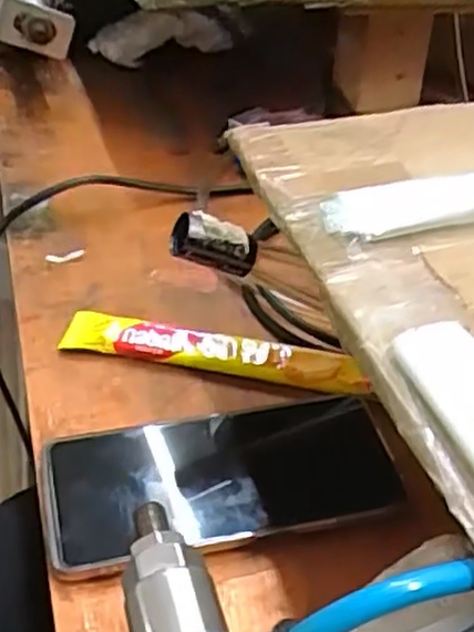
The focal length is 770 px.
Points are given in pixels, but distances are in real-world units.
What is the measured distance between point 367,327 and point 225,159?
1.232ft

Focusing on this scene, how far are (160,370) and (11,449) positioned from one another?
2.324 feet

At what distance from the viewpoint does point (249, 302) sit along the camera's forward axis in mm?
474

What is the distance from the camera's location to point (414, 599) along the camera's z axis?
0.614ft

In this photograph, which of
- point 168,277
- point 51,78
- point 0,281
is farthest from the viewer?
point 0,281

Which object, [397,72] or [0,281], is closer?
[397,72]

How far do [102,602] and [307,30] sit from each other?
23.01 inches

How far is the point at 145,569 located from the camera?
0.782ft

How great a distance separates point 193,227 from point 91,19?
0.467m

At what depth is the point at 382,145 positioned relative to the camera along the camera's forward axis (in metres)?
0.366

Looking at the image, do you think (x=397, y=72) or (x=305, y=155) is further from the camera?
(x=397, y=72)

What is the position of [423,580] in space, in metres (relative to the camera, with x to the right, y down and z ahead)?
(0.047, 0.067, 0.186)

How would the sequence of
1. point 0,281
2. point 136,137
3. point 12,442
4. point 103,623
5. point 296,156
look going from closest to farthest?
point 103,623 < point 296,156 < point 136,137 < point 0,281 < point 12,442

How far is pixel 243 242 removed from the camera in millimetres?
351

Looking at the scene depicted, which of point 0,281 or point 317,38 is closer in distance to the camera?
point 317,38

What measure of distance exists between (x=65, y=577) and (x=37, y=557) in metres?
0.126

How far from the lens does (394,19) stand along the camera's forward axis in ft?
2.068

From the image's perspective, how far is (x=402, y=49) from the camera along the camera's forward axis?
2.182 ft

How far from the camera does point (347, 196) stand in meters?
0.314

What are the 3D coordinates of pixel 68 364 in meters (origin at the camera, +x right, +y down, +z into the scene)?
(-0.092, 0.027, 0.429)

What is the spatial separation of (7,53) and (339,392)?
19.45 inches

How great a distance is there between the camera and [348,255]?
0.955 ft

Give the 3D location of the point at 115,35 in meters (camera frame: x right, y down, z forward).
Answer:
(-0.109, -0.255, 0.739)
